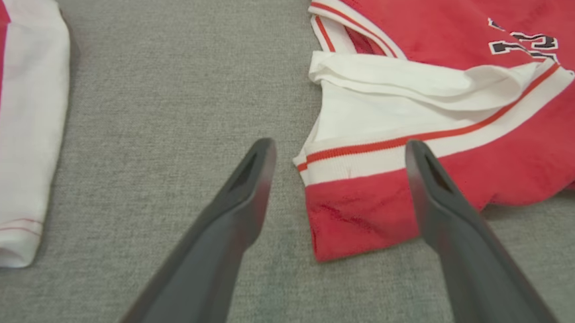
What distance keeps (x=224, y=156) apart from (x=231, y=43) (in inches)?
3.96

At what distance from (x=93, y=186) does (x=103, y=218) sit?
0.019 metres

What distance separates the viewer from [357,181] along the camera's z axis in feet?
0.448

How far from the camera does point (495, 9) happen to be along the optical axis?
242 mm

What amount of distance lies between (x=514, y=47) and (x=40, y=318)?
28.5 centimetres

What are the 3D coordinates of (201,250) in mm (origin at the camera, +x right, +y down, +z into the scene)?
(-18, 18, 71)

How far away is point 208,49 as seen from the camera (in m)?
0.223

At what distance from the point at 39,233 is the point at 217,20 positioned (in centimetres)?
17.8

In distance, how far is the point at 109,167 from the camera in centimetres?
16.6

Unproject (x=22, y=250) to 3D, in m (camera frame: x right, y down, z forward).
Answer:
(-0.100, 0.034, 0.136)

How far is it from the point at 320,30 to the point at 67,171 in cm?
17.8

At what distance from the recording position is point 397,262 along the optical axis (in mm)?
135

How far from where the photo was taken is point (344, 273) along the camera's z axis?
0.441 ft

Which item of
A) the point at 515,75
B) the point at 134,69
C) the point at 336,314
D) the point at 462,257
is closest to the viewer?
the point at 462,257

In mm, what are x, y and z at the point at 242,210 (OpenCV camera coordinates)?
(-11, 11, 80)

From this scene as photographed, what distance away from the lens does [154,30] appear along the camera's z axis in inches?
9.44

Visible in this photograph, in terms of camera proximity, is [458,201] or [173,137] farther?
[173,137]

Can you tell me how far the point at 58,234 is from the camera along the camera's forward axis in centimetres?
14.8

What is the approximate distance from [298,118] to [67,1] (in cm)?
23.7

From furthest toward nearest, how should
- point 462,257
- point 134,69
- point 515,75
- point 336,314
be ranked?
point 134,69 → point 515,75 → point 336,314 → point 462,257

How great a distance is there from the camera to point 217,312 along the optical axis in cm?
7.3

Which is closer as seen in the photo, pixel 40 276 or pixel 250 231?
pixel 250 231

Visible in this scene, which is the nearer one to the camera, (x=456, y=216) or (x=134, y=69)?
(x=456, y=216)
